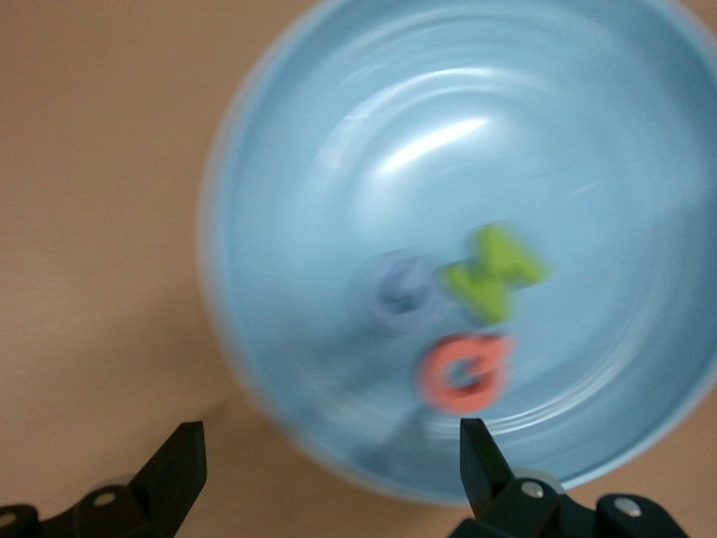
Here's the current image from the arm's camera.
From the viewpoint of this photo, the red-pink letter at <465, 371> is 17.4 cm away.
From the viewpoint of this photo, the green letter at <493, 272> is 16.7 cm away.
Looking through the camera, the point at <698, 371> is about 15.8 cm away.
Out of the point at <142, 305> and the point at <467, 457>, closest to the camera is the point at <467, 457>.
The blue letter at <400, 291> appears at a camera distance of 17.3 cm.
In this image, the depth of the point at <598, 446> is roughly 16.7 cm.
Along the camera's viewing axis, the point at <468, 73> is 16.4 cm out.
